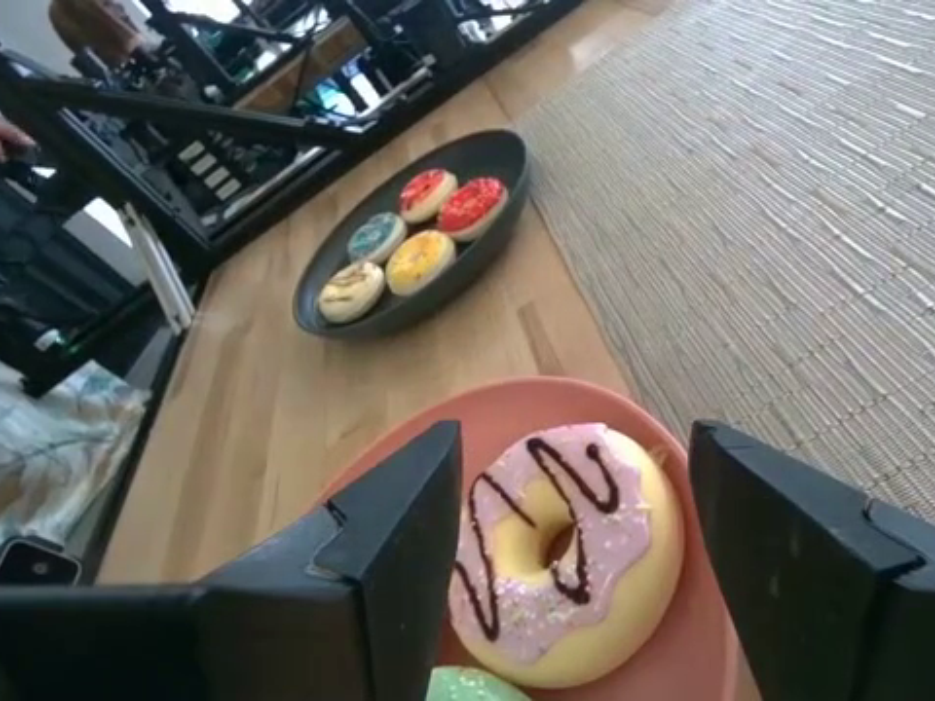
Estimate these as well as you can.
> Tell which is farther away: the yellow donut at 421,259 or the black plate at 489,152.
black plate
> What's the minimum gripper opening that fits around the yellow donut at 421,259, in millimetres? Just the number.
47
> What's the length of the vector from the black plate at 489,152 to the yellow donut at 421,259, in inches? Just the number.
4.5
